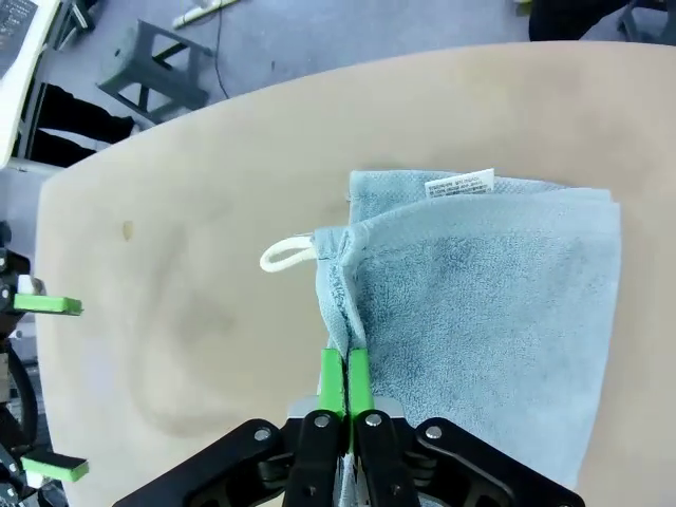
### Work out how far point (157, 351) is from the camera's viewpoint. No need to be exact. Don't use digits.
thirteen inches

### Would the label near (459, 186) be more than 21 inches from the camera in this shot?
no

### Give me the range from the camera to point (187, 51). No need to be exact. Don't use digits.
fifty-eight inches

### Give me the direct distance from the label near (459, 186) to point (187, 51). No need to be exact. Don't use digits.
sixty-eight inches

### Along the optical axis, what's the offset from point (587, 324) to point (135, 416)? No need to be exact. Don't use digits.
seven inches

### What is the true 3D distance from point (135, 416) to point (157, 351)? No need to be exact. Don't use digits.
four inches

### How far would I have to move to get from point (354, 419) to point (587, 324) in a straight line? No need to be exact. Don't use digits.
six inches

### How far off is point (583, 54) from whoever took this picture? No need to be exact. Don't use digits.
eight inches

